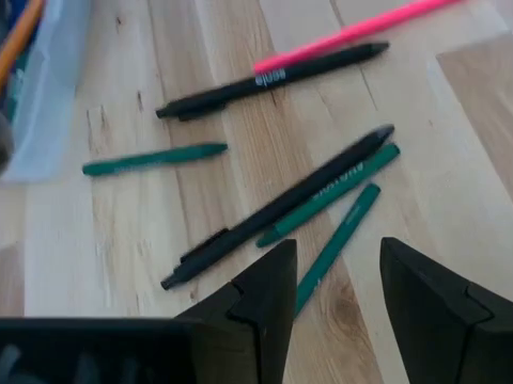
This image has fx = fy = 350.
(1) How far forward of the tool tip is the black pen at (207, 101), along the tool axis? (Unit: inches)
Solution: ~4.6 inches
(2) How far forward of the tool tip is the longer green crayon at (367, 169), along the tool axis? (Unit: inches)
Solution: ~3.0 inches
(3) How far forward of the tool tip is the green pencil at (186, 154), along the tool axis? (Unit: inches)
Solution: ~3.9 inches
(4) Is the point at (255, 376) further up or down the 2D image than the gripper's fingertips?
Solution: down
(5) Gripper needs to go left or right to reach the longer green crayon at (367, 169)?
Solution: right
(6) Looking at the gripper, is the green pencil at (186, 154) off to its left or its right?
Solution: left
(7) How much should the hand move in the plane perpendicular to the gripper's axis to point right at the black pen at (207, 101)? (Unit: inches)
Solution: 2.8 inches left, 1.5 inches up
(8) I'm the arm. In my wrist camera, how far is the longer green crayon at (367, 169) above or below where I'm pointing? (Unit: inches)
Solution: 0.3 inches up
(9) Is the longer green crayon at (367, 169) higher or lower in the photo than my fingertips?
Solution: higher
